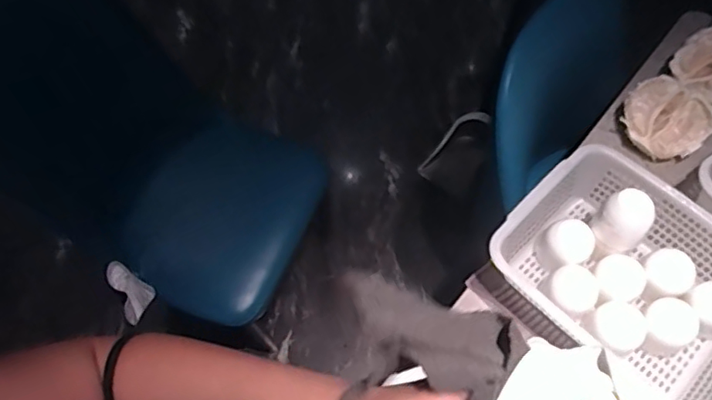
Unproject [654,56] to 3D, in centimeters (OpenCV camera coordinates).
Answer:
(55.6, -26.7, 106.4)

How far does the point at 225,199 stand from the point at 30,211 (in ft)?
2.87

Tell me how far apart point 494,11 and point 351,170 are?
747mm

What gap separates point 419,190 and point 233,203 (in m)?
0.68

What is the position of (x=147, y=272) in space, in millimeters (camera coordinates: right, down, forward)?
(-464, 163, 1274)

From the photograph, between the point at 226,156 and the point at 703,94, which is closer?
the point at 703,94

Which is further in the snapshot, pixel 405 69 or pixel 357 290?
pixel 405 69

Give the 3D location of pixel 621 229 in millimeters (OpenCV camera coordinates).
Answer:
(377, 42, 812)

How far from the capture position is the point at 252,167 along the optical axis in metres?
1.33

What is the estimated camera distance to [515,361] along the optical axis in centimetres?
30.8

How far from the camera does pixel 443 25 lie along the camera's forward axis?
6.858 feet

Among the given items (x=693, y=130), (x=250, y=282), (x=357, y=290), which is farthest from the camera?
(x=250, y=282)

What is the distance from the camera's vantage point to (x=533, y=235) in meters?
0.88

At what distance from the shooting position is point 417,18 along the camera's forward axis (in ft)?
6.83

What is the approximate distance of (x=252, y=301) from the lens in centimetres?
116.5

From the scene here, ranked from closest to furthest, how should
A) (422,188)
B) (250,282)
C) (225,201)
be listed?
(250,282) → (225,201) → (422,188)

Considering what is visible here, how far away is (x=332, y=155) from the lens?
1.85 meters

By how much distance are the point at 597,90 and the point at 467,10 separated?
1.09 meters

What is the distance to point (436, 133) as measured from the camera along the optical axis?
191.3 centimetres

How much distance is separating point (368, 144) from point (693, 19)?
103.4cm

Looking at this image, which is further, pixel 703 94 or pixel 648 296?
pixel 703 94

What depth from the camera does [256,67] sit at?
1695 mm

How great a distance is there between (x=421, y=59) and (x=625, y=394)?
1809mm
